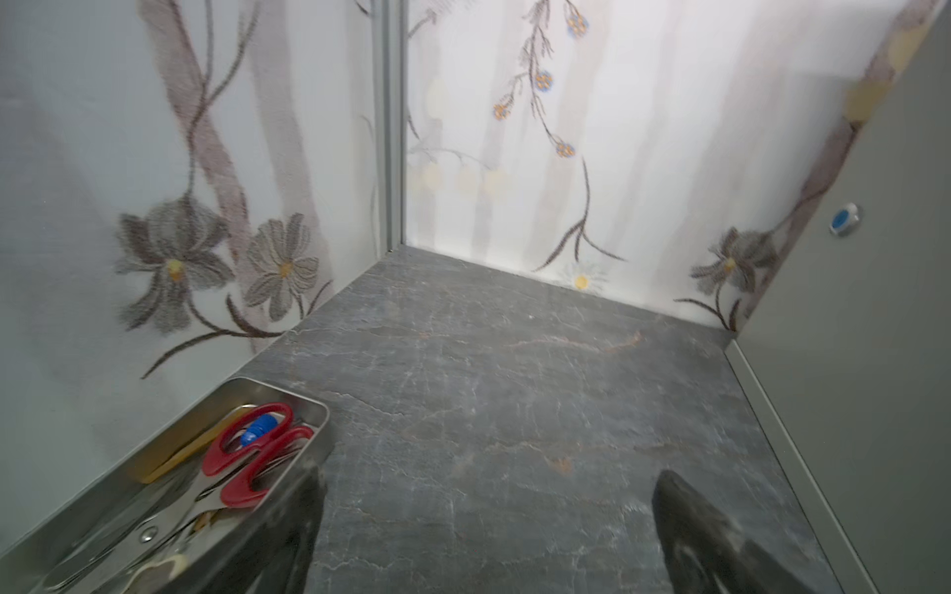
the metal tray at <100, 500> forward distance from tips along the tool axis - 5.8 centimeters
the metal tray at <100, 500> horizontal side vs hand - left
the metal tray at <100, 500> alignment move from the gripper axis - 21.3 centimeters left / 9.0 centimeters down
